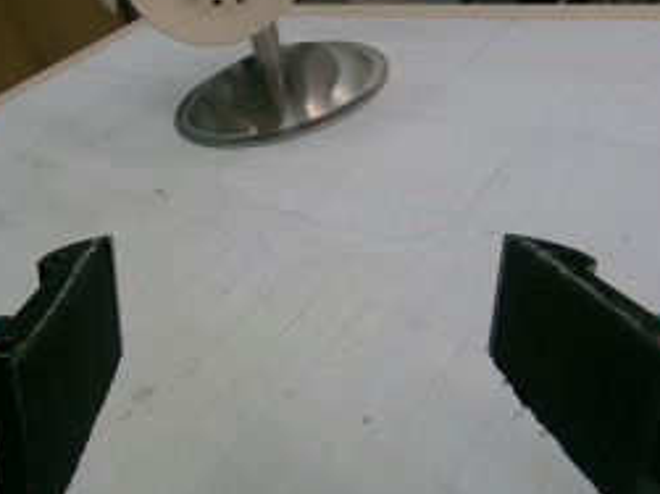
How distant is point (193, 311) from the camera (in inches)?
9.31

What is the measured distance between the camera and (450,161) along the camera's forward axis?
0.285 metres

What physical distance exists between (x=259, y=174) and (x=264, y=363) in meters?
0.133

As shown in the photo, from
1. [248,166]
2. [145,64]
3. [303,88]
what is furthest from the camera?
[145,64]

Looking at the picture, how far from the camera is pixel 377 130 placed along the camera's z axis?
324mm

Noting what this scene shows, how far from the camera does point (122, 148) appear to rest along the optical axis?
0.377 m

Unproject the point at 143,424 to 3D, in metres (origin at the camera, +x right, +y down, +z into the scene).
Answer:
(-0.066, 0.063, 0.195)

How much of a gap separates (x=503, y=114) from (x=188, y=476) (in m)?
0.235

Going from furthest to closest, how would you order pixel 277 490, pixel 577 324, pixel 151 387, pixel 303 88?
pixel 303 88 → pixel 151 387 → pixel 277 490 → pixel 577 324

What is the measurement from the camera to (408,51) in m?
0.396

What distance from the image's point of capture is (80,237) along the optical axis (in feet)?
0.982

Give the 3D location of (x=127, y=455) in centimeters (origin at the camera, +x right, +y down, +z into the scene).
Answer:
(-6.9, 7.2, 18.7)

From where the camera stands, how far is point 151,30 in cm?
57.8

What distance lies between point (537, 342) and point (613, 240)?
0.493 feet

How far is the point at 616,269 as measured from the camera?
214mm

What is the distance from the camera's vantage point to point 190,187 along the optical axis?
317 mm

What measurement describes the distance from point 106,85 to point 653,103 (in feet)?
1.314

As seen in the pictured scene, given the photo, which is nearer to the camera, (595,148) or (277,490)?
(277,490)

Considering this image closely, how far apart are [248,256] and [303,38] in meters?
0.269

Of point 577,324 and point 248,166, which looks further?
point 248,166

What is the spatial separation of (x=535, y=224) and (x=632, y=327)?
0.563ft

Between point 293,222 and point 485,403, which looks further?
point 293,222

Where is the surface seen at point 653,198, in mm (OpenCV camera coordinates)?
(123, -19, 239)
